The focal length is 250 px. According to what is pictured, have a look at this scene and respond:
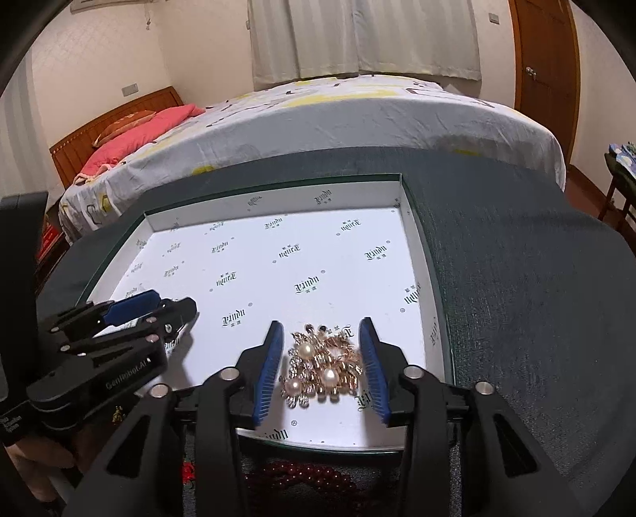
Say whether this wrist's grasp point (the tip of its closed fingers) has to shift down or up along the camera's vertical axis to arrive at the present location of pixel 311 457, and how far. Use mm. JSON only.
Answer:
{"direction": "down", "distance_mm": 55}

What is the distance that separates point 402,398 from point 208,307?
15.9 centimetres

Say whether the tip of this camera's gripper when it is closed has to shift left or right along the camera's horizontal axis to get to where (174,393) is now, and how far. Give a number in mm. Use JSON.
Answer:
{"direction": "left", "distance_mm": 51}

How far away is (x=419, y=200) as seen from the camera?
0.236 metres

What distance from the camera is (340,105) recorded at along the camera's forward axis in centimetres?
38.0

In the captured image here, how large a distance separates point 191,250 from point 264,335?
0.468 ft

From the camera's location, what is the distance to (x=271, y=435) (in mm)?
107

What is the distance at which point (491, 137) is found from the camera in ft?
1.092

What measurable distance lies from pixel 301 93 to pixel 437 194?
70.4cm

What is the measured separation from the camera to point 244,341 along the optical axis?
152mm

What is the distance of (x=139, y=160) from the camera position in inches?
21.02

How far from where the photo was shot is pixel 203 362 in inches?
5.66

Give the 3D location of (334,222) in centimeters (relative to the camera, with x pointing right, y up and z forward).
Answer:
(1.2, 4.0, 22.2)

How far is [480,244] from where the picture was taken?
6.96 inches

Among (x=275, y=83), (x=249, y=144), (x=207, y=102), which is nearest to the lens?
(x=249, y=144)

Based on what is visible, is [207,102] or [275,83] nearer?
[275,83]

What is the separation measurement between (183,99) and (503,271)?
8.258ft

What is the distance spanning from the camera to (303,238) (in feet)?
0.701

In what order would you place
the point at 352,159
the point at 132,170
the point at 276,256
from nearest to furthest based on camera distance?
the point at 276,256, the point at 352,159, the point at 132,170

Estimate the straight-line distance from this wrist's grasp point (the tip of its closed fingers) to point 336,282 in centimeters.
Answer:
5.3

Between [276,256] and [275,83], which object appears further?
[275,83]

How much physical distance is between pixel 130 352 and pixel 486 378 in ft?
0.607

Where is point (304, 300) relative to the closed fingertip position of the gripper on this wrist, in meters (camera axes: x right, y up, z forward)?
(-0.013, 0.013, 0.039)

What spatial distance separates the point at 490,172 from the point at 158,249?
1.532 feet

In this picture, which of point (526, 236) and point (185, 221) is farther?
point (185, 221)

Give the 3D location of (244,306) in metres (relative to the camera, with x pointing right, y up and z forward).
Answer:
(-0.057, -0.029, 0.172)

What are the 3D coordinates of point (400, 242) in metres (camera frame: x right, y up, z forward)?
(0.064, 0.020, 0.191)
